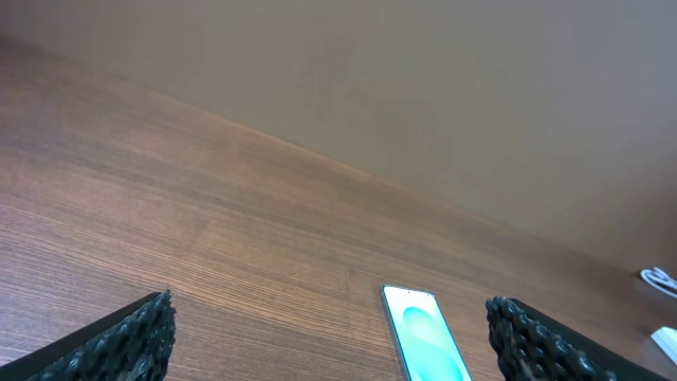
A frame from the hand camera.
How far away from the viewer does the surface at <449, 55> sit, in inches? A rough figure will do. Number only. -> 22
Figure out whether the surface at <42, 121> or the surface at <587, 25> is nearer the camera. -> surface at <42, 121>
I'd like the distance from the camera to the surface at <139, 300>. [inches] A rough figure will do. Number only. -> 10
How far apart, point to point, are the surface at <193, 40> and the surface at <352, 333>, in inches? A rough figure will do. Number only. -> 19
I'm wondering how far the surface at <42, 121> is from the surface at <587, 25>. [inches] A rough figure will do. Number only. -> 30
